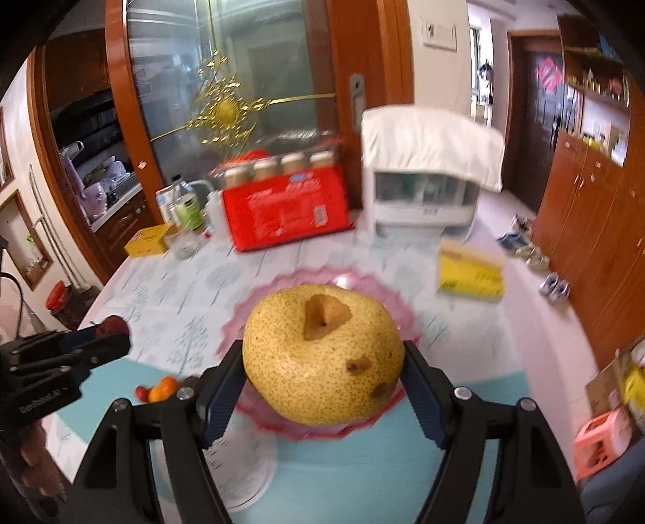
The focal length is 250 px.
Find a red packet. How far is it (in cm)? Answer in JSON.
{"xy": [285, 208], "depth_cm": 52.9}
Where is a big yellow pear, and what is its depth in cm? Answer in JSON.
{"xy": [323, 352], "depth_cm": 8.4}
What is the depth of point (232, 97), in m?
0.497
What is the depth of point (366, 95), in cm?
47.1
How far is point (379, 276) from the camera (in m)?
0.480
